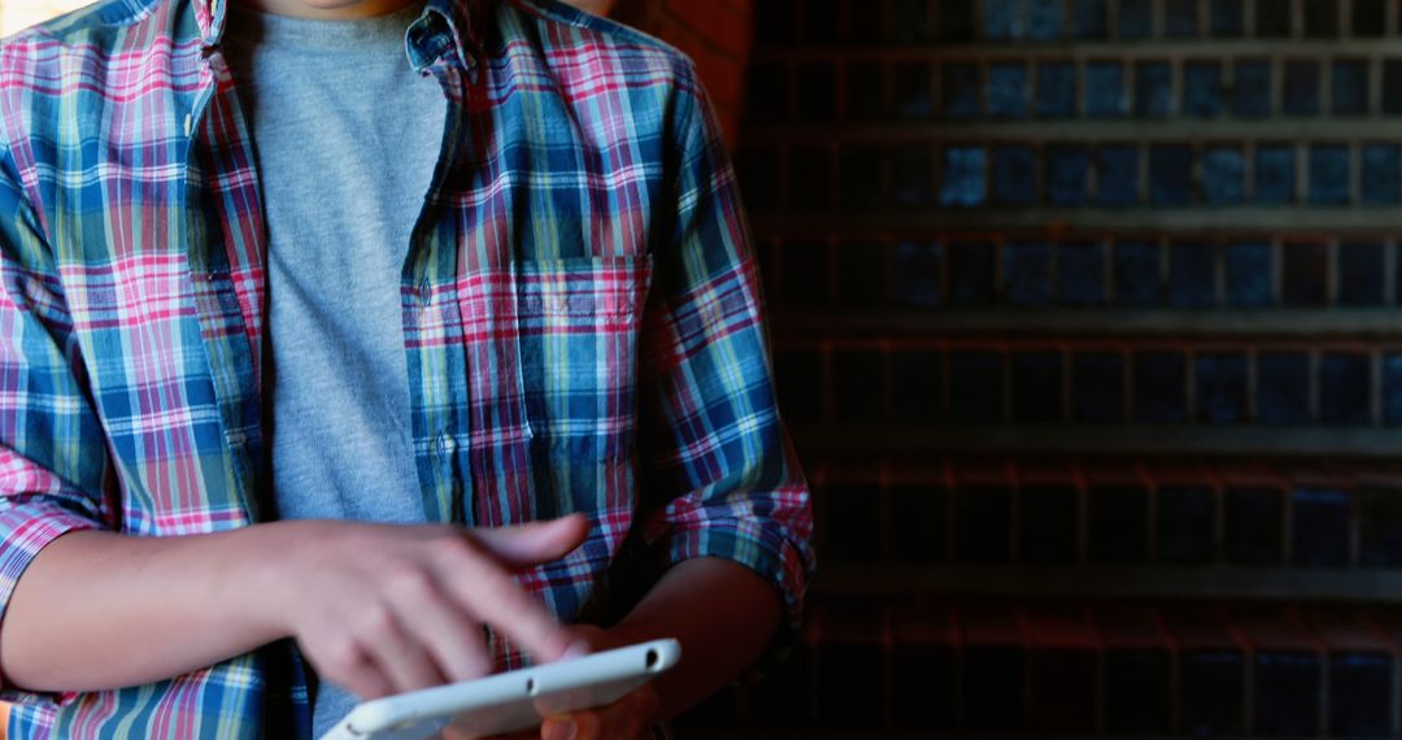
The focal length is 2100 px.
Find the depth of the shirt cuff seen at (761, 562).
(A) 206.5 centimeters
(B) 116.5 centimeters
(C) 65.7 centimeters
(B) 116.5 centimeters
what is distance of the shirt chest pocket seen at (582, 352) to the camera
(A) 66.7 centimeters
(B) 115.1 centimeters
(B) 115.1 centimeters
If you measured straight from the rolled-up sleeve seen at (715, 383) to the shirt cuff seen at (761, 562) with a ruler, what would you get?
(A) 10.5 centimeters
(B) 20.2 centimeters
(A) 10.5 centimeters
